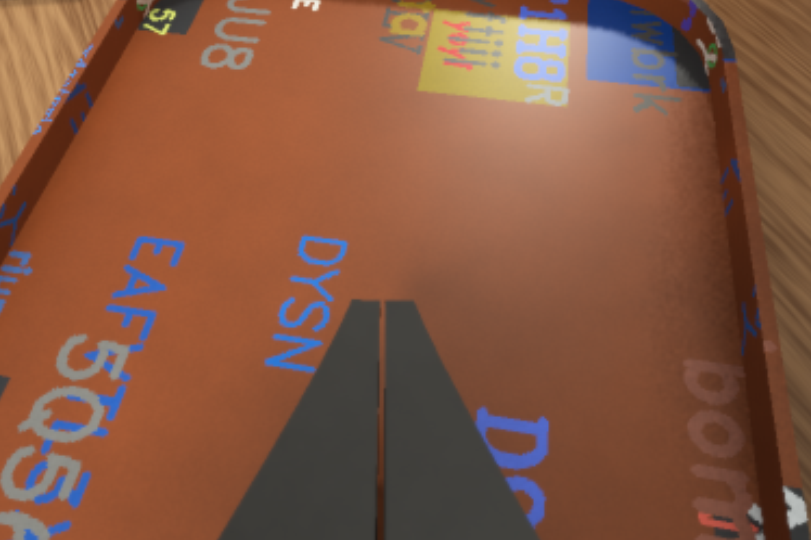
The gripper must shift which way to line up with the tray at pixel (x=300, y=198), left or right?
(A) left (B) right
(A) left
